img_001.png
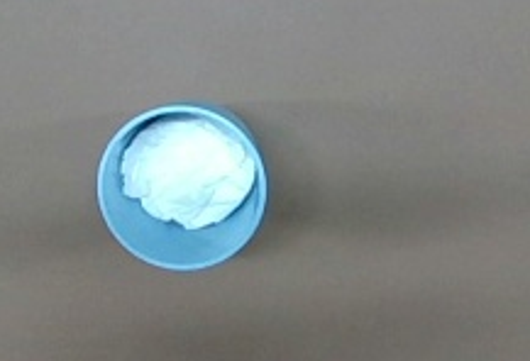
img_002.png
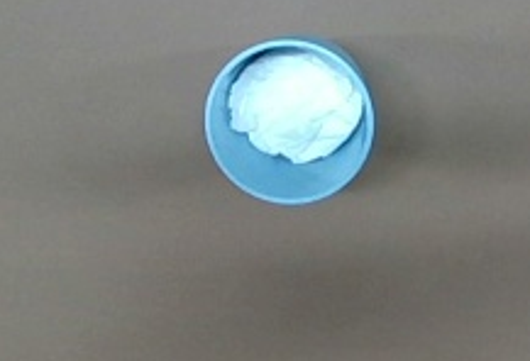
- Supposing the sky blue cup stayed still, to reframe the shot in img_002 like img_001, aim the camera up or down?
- Up.
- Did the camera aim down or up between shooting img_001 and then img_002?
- Down.
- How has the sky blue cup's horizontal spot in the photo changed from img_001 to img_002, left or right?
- Right.
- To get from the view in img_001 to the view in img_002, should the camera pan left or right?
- Left.
